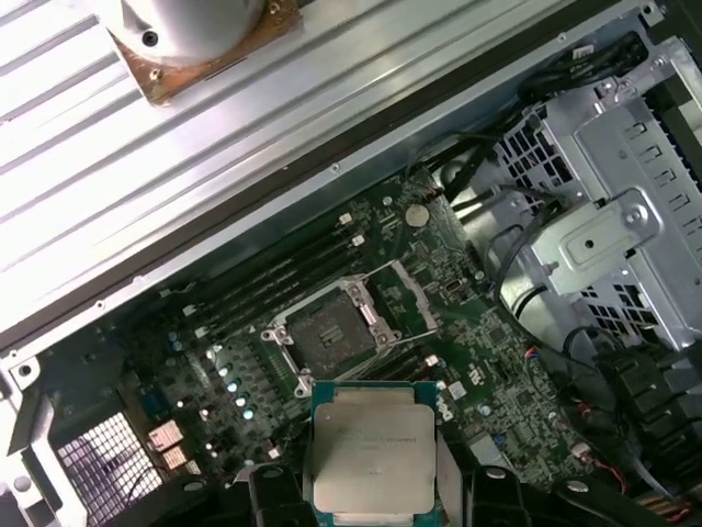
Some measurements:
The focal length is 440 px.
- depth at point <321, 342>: 365 mm
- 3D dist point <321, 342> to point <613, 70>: 283 mm
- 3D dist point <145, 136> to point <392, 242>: 242 mm
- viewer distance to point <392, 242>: 371 mm
